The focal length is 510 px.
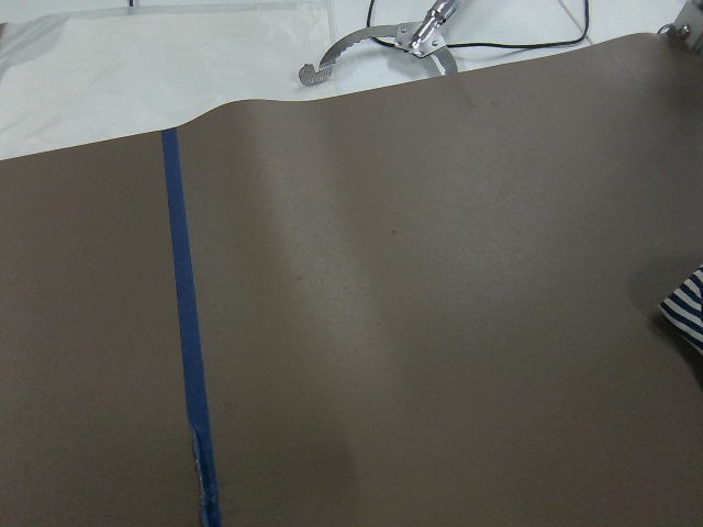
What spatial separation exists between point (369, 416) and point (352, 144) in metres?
0.173

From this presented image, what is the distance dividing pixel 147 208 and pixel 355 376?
16.2 cm

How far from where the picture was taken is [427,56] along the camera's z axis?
1.678 feet

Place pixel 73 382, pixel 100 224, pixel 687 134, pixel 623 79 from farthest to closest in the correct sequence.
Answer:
1. pixel 623 79
2. pixel 687 134
3. pixel 100 224
4. pixel 73 382

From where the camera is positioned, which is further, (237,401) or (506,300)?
(506,300)

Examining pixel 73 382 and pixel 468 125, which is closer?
pixel 73 382

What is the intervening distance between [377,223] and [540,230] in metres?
0.094

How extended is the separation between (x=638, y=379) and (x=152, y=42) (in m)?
0.526

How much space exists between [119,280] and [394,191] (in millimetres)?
166

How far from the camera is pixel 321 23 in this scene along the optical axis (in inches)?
21.25

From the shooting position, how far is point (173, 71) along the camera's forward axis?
0.503 metres

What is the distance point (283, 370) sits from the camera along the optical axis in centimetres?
25.6

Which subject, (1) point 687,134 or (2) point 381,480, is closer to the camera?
(2) point 381,480

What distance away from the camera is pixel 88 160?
1.065 feet

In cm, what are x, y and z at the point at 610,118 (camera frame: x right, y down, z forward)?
(17.0, -9.8, 33.7)

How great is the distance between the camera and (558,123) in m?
0.335

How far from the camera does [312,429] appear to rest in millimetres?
242

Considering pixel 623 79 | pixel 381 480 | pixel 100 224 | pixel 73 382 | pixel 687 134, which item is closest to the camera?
pixel 381 480

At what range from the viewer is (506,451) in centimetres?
23.5

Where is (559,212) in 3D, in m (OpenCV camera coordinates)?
(0.122, -0.032, 0.300)

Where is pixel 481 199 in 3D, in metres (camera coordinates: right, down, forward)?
(0.078, -0.040, 0.306)

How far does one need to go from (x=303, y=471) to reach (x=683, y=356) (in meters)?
0.196

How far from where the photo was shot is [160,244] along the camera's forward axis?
293 mm
